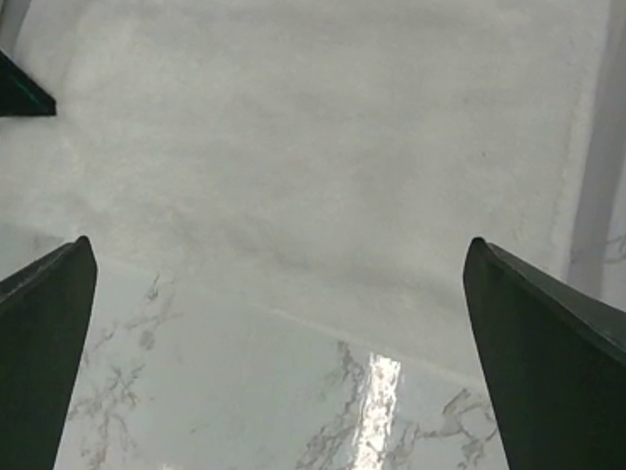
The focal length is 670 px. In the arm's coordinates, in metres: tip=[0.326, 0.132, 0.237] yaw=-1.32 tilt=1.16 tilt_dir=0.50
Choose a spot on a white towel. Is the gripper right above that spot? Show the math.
White towel: at (294, 131)
Where the gripper would land: (497, 290)
Offset right in the image ≈ -0.104 m
Offset up in the image ≈ 0.094 m
Image right, in the arm's axes = (cos(yaw), sin(yaw)) = (cos(-1.32), sin(-1.32)) = (0.248, -0.969)
Image up, in the arm's axes = (-sin(yaw), cos(yaw)) = (0.969, 0.248)
Move = offset right × image right + offset up × image up = -0.104 × (0.248, -0.969) + 0.094 × (0.969, 0.248) = (0.065, 0.124) m
Goal = tip + move = (0.326, 0.132) + (0.065, 0.124) = (0.391, 0.256) m
Distance to move = √(0.065² + 0.124²) = 0.140 m
Lined up (within 0.02 m)? 0.140 ≥ 0.02, so no
